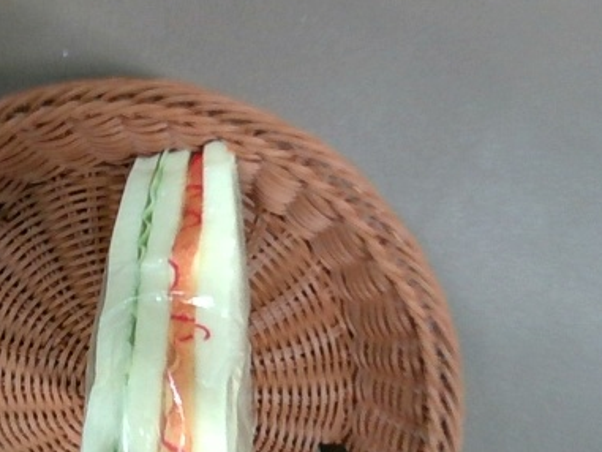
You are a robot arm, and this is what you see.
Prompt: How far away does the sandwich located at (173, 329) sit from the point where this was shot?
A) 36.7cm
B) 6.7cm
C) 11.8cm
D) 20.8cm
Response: D)

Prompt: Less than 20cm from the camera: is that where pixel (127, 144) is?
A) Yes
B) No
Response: B)

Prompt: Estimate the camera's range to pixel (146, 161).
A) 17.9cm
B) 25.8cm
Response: B)

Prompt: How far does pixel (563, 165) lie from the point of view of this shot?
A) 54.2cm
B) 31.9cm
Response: B)

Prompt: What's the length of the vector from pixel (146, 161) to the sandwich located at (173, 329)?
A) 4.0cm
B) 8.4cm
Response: B)

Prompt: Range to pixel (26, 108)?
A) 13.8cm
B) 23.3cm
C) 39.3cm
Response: B)

